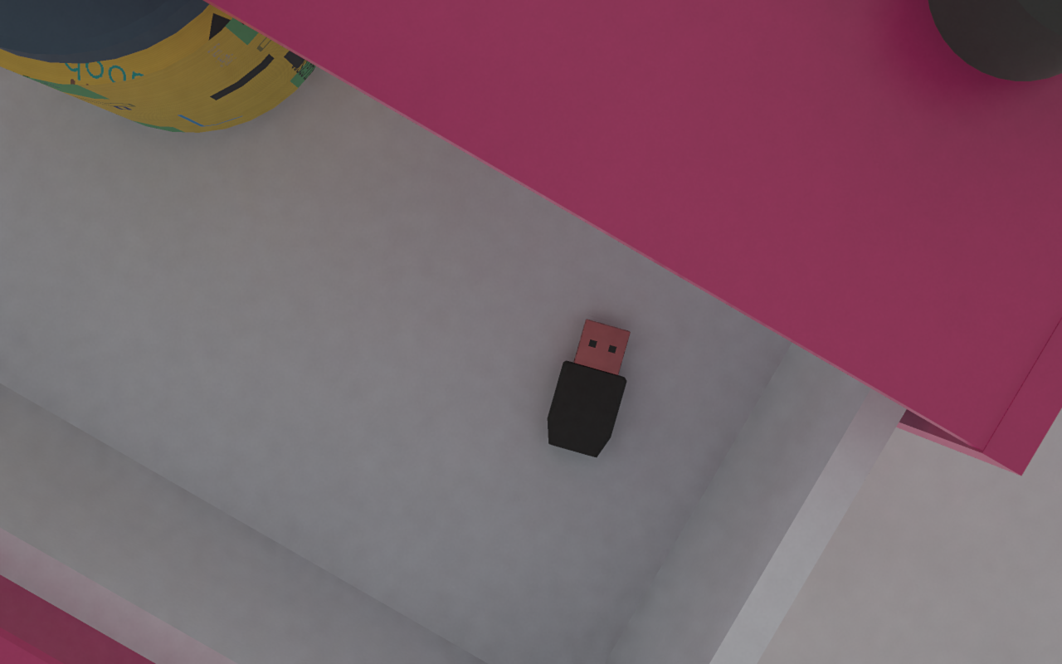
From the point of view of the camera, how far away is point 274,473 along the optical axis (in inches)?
15.45

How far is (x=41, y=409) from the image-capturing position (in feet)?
1.28

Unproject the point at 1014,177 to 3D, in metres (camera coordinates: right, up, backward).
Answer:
(0.082, 0.026, -0.252)

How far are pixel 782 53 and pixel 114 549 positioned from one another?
6.79 inches

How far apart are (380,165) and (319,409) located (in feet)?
0.22

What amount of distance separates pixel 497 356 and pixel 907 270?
15.7 centimetres

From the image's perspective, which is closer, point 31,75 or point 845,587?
point 31,75

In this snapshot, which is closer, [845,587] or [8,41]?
[8,41]

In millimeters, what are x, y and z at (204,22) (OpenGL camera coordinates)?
(-64, 60, -289)

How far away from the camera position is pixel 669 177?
0.828ft

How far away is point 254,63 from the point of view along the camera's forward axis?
33.1 cm

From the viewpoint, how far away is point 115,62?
11.37 inches

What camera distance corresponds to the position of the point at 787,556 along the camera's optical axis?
289 mm

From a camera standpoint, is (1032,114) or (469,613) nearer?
(1032,114)

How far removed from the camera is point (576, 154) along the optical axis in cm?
25.2

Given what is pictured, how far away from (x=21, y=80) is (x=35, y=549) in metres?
0.15

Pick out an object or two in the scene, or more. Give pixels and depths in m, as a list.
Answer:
- plug [589,391]: 0.383 m

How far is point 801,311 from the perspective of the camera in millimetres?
253
